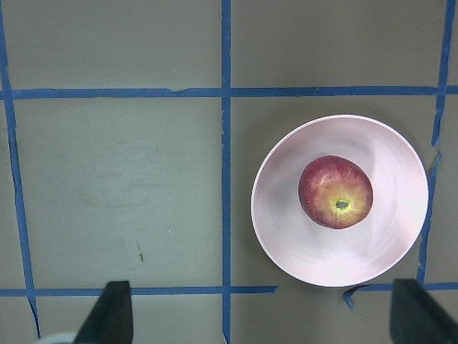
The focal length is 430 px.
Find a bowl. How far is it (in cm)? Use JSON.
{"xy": [319, 255], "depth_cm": 51.2}
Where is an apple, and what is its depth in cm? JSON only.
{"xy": [335, 190], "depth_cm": 42.4}
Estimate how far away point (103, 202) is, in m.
0.499
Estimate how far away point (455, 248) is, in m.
0.521
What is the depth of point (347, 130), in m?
0.471
